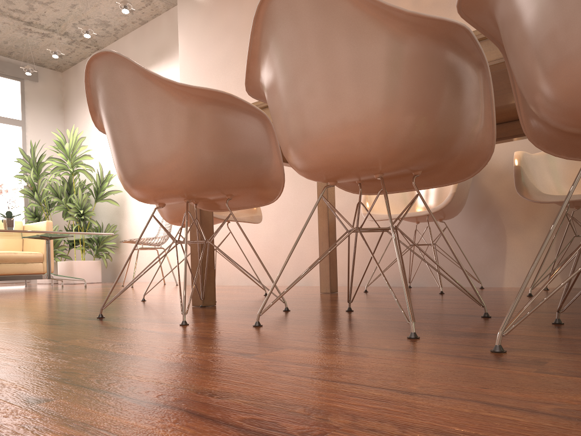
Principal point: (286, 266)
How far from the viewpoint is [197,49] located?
4.82 metres

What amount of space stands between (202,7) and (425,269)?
3.34 metres

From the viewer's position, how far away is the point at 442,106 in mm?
1263

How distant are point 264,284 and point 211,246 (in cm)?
210

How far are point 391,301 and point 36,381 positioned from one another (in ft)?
5.43

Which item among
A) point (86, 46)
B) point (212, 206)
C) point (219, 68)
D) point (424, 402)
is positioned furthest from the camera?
point (86, 46)

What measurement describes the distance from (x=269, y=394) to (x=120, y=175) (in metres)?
1.31

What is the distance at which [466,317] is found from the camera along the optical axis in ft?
4.91

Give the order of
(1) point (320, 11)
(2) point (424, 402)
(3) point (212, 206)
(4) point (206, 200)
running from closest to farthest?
1. (2) point (424, 402)
2. (1) point (320, 11)
3. (4) point (206, 200)
4. (3) point (212, 206)

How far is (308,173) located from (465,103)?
0.45 metres

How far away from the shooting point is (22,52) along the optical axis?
7342 millimetres

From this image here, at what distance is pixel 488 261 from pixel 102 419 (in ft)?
9.49

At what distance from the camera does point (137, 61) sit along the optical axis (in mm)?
6726

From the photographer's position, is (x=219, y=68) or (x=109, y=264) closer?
(x=219, y=68)

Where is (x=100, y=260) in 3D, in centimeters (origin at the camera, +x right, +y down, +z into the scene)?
(-256, -8, 686)

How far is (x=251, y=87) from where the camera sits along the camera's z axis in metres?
1.51

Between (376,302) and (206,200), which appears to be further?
(376,302)

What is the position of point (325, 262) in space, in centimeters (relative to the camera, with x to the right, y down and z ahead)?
(23, -2, 292)

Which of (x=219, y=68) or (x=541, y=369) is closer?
(x=541, y=369)

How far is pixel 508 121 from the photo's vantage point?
2.24 meters

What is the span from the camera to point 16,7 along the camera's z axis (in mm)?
6082

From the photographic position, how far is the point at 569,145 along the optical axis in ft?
4.04

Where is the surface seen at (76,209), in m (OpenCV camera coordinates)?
(-2.75, -0.75, 6.56)
